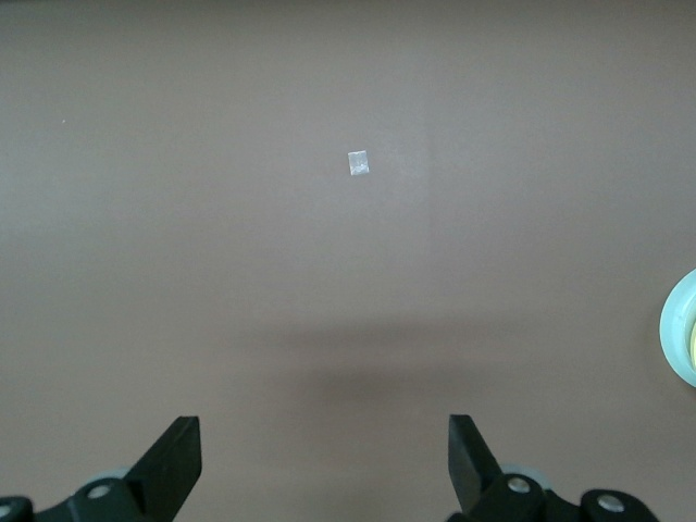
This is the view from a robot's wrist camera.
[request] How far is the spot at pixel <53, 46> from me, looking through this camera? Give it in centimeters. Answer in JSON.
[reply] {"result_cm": 57.6}
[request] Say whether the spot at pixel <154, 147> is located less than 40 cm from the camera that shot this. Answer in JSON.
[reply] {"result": false}
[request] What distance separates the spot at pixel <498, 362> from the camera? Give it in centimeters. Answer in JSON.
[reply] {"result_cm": 56.7}
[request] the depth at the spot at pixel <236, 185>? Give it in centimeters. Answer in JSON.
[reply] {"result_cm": 57.3}
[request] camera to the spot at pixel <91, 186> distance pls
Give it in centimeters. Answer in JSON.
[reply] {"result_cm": 59.2}
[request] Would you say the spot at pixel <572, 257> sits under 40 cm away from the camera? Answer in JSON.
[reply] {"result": false}
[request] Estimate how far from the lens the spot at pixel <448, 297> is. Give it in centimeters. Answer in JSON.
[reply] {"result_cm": 56.4}
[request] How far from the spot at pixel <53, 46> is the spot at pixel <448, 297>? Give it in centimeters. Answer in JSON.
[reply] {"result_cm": 64.0}
